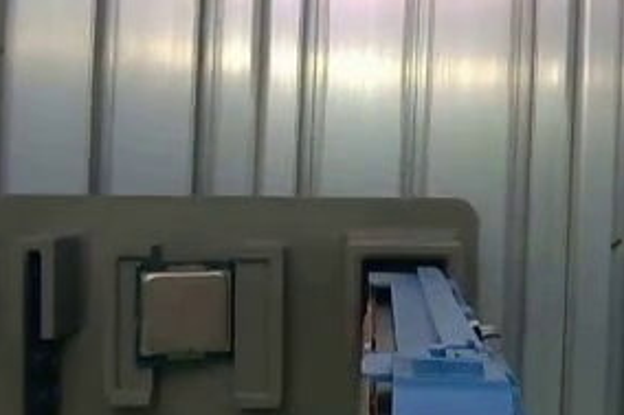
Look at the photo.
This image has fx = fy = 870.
Before the grasp: does the small chip at pixel <187, 315> fit within a 4.6 centimeters grip aperture?
A: No B: Yes
B
